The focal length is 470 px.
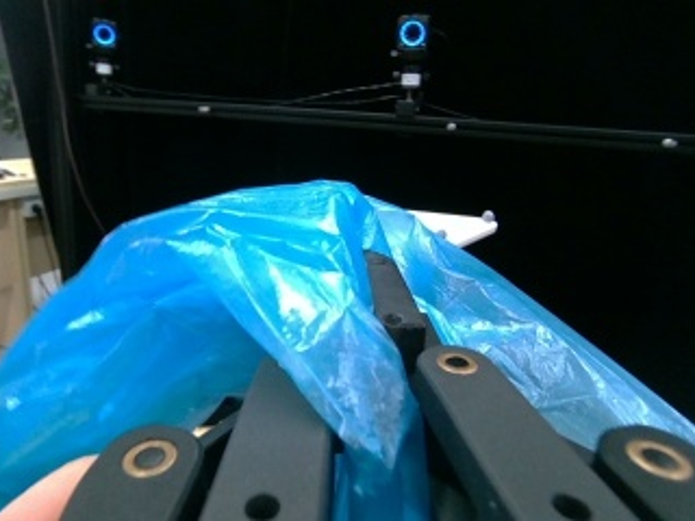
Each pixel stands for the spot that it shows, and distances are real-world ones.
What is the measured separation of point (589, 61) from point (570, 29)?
83 millimetres

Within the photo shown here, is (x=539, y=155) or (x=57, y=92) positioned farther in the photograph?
(x=57, y=92)

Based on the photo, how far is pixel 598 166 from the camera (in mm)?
1110

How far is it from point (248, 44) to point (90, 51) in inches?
21.05

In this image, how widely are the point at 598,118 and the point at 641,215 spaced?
0.789ft

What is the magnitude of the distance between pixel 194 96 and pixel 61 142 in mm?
476

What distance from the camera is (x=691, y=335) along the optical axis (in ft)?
3.776

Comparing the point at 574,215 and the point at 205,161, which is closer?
the point at 574,215

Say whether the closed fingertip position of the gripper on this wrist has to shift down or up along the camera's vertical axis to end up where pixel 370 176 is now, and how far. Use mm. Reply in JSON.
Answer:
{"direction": "up", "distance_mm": 217}

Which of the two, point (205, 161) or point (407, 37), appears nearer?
point (407, 37)

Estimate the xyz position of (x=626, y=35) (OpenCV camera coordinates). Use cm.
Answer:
(58.6, -47.5, 104.5)

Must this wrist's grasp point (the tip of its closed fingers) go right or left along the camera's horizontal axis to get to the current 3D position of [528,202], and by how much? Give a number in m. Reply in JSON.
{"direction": "right", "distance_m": 0.437}

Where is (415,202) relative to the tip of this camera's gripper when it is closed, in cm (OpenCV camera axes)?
(18.0, -14.5, 114.4)

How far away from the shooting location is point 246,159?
1354 millimetres

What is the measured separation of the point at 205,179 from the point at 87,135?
1.399 feet

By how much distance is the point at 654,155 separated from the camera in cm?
107.1

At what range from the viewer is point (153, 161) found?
1.447 metres

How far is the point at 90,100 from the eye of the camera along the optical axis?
54.55 inches

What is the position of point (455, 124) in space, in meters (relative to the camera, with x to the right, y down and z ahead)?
(0.246, -0.314, 1.117)

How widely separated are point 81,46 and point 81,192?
0.448 meters

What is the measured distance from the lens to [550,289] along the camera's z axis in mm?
1215

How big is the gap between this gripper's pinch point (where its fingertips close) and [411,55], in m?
1.134

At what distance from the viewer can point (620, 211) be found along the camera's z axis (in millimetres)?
1125

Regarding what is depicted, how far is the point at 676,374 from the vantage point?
46.62 inches

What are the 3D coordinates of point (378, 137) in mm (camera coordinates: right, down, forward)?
(77, -313, 1215)
